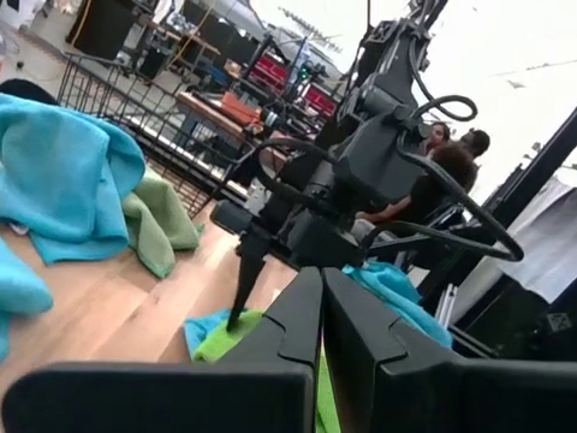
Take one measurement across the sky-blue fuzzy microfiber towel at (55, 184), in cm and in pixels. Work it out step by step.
Actual size ~ 15.3 cm
Opposite edges: (40, 255), (72, 110)
Apparent size = sqrt((72 - 40)**2 + (255 - 110)**2) = 148 px
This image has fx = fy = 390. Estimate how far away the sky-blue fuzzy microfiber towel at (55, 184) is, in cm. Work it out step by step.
Depth = focal length * actual size / apparent size = 390 * 15.3 / 148 = 40.3 cm
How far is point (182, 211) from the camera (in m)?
0.522
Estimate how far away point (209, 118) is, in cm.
176.9
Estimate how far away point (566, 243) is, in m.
2.841
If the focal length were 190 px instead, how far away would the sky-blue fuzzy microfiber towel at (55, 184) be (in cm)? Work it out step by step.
Depth = focal length * actual size / apparent size = 190 * 15.3 / 148 = 19.6 cm
